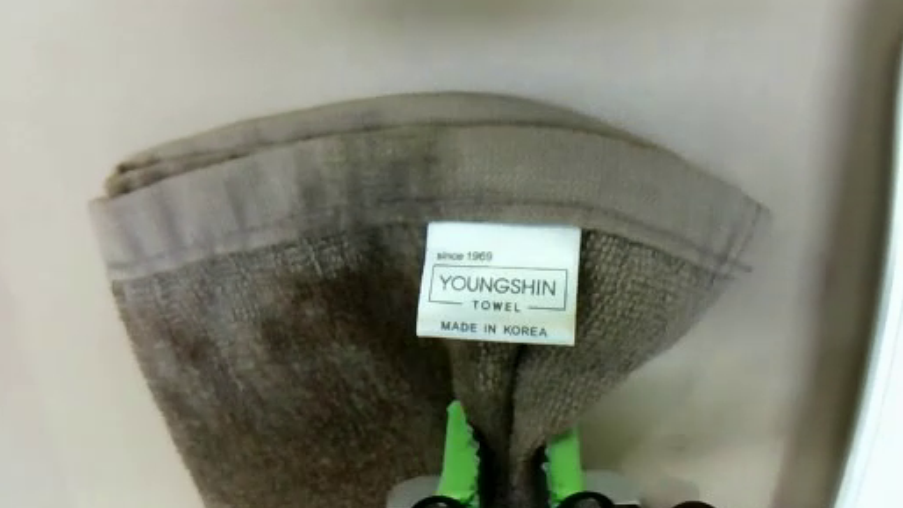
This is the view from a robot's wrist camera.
Tell me the distance from the viewpoint to the cloth. Answer in cm. 13.3 centimeters.
how wide the white label is? Answer in cm. 3.1 centimeters.
How far back from the lens is the white label? Answer in cm. 12.9 centimeters.
Can you estimate how far the cloth at (264, 241) is from the white label at (498, 282)? Answer in cm. 5.1 centimeters.
